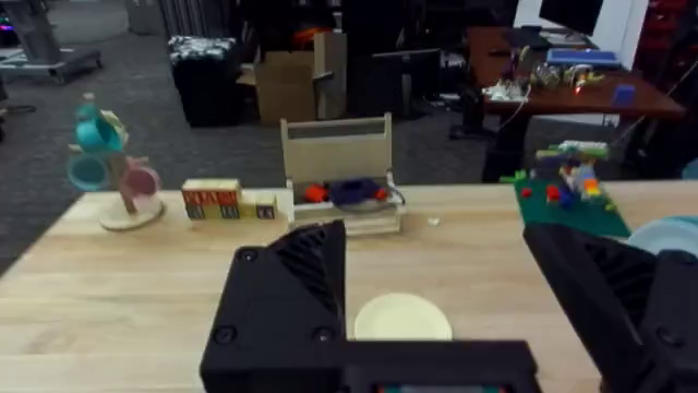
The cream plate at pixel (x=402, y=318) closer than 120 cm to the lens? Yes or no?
Yes

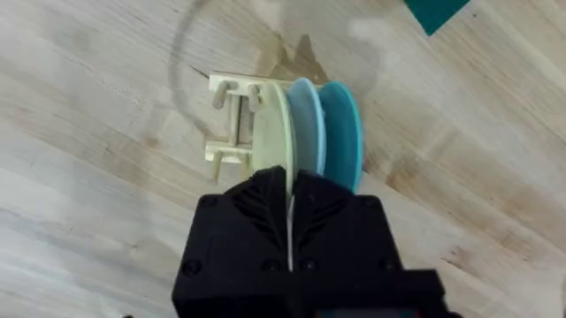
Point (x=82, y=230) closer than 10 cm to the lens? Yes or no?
No

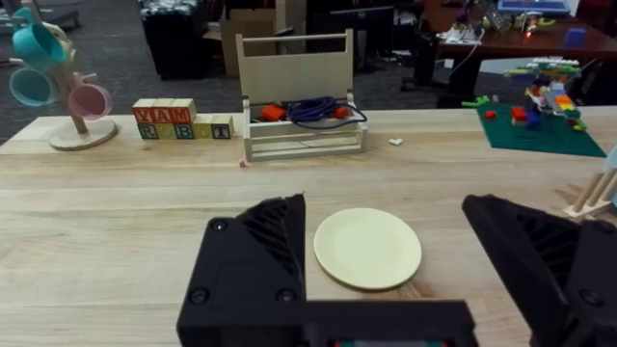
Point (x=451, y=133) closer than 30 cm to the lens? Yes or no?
No

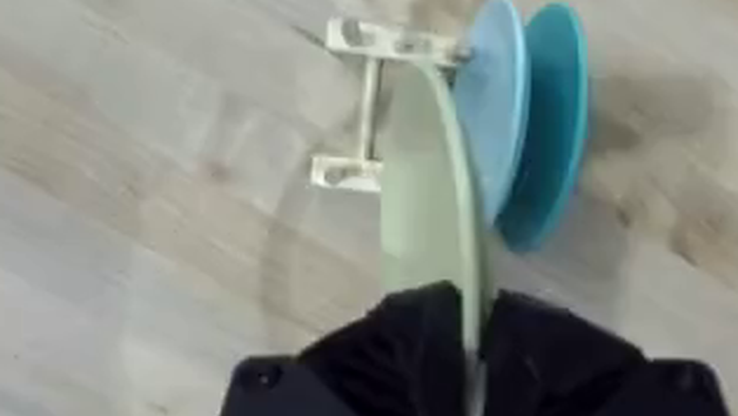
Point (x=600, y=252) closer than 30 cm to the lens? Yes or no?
No

